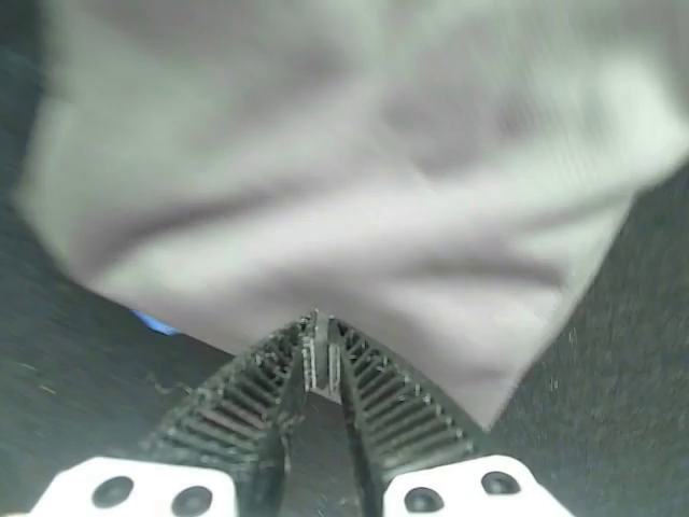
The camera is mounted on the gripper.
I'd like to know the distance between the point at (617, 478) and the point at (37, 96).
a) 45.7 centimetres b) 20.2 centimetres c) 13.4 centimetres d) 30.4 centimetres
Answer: d
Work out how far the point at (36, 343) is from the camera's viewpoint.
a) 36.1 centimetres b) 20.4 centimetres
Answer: b
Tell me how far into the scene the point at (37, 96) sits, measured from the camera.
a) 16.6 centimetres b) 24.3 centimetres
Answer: a
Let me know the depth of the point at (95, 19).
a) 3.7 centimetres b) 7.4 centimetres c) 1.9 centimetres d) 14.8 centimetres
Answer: d
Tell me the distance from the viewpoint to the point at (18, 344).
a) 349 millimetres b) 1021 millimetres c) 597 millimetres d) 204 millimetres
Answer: d
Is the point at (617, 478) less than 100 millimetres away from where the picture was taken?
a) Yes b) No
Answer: b
